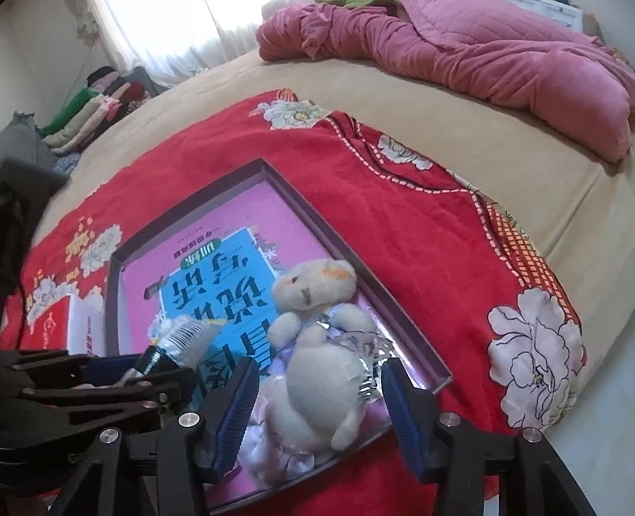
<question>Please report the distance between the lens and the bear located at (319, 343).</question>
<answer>0.132 m or so.</answer>
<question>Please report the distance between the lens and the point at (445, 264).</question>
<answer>0.204 m or so.</answer>
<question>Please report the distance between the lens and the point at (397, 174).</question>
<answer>0.280 m or so.</answer>
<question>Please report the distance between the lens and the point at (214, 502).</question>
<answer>0.130 m or so.</answer>
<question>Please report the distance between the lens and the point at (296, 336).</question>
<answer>0.172 m or so.</answer>
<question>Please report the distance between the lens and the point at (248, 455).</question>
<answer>0.125 m or so.</answer>
